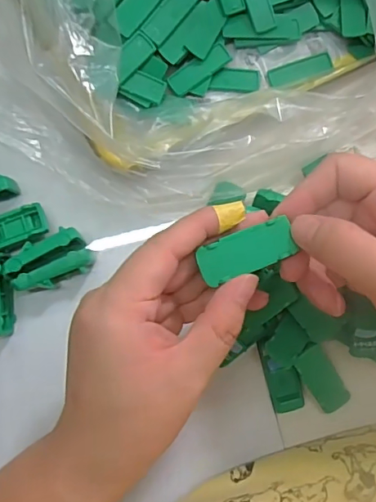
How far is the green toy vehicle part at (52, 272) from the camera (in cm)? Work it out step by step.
Endpoints: (14, 289), (94, 254)
True size ≈ 5.1 cm
Apparent size = √((94 − 14)² + (289 − 254)²) = 87 px
Focal length ≈ 470 px
Depth = focal length × true size ÷ apparent size = 470 × 5.1 ÷ 87 = 27.6 cm
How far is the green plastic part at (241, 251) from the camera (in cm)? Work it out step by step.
Endpoints: (199, 270), (291, 234)
True size ≈ 4.6 cm
Apparent size = √((291 − 199)² + (270 − 234)²) = 99 px
Depth = focal length × true size ÷ apparent size = 470 × 4.6 ÷ 99 = 21.8 cm
